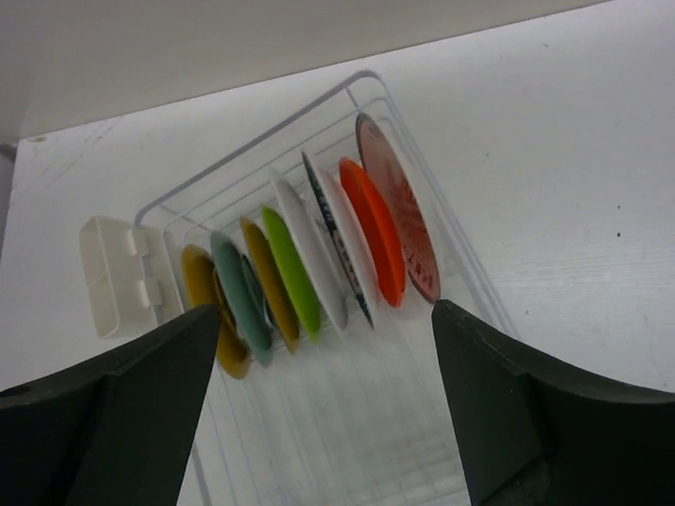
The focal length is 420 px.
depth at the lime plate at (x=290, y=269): 13.7 in
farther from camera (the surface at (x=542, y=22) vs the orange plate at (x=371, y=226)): The surface at (x=542, y=22)
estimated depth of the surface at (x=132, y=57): 20.5 in
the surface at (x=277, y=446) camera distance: 18.4 in
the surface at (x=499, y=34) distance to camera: 18.3 in
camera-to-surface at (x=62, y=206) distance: 26.3 in
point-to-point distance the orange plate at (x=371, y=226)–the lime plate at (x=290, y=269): 3.0 in
